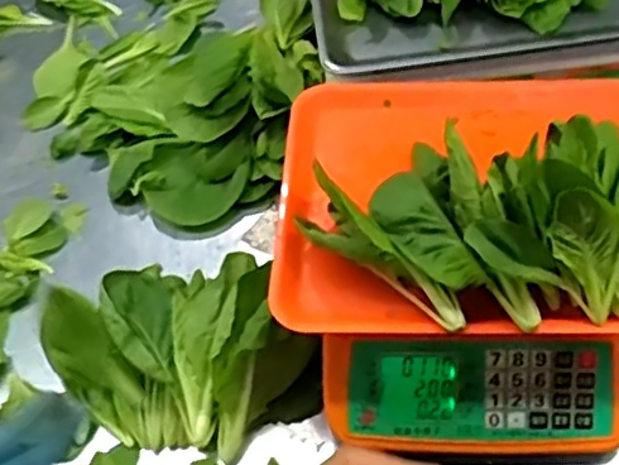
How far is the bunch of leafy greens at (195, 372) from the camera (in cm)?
59.5
